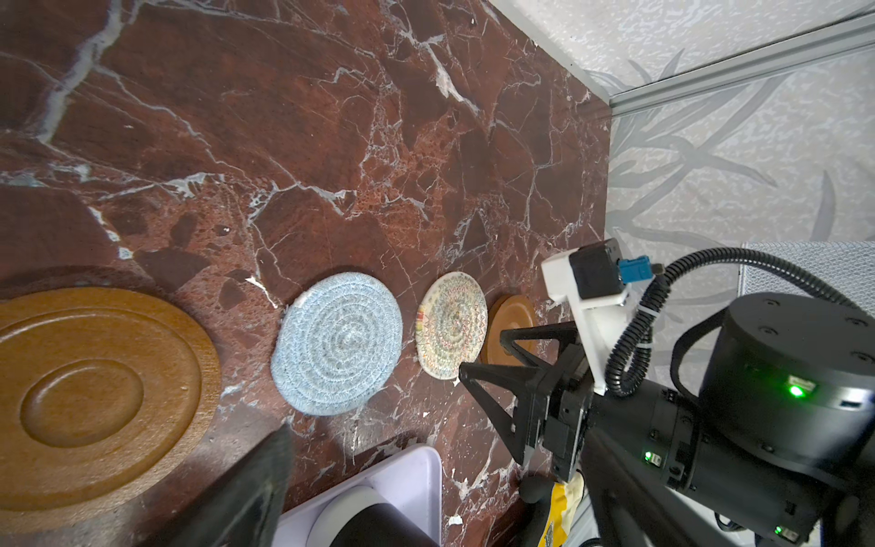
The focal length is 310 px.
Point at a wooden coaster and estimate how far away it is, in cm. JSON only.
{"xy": [110, 373], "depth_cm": 15.9}
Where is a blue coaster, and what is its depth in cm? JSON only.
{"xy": [338, 343], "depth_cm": 24.2}
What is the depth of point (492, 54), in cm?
34.7
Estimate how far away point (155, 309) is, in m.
0.17
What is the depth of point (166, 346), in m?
0.17
